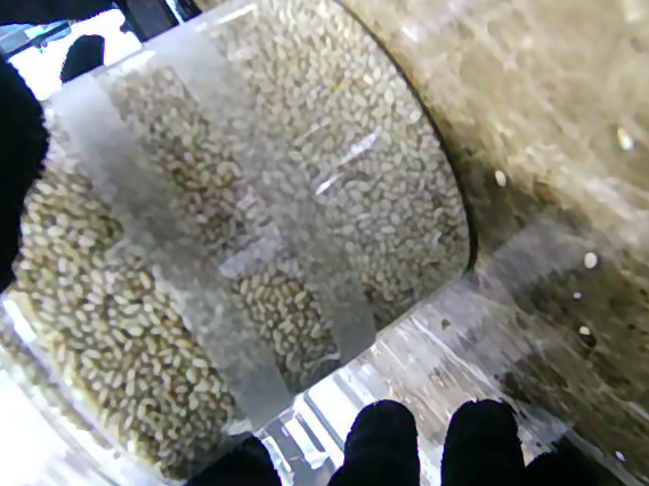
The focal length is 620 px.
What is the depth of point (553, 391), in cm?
13.4
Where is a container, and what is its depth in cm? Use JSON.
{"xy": [248, 226], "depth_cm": 10.3}
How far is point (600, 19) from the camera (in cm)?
7.0
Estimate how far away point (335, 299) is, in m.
0.110
